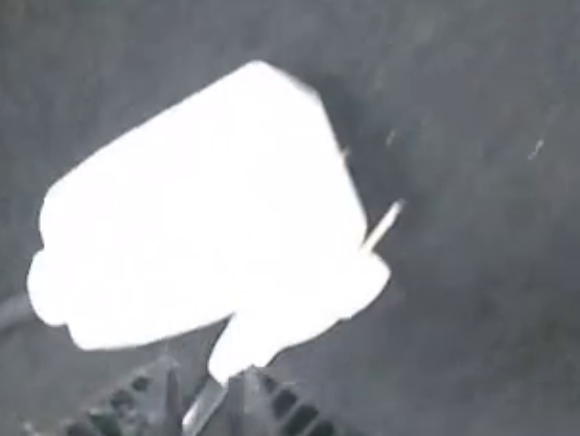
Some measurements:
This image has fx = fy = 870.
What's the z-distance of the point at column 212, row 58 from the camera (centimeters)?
14.9 cm.
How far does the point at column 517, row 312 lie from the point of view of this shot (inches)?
6.7 in.
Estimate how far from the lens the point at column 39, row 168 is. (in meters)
0.157 m.
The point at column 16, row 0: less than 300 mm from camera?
Yes.
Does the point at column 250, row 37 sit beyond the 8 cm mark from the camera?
Yes.
